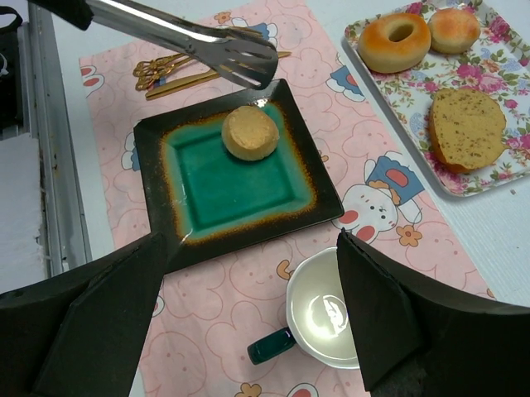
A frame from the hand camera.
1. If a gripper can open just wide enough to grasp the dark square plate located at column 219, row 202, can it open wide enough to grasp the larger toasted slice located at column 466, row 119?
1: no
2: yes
2
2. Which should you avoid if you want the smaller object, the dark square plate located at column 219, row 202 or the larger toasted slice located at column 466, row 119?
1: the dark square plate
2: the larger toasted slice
1
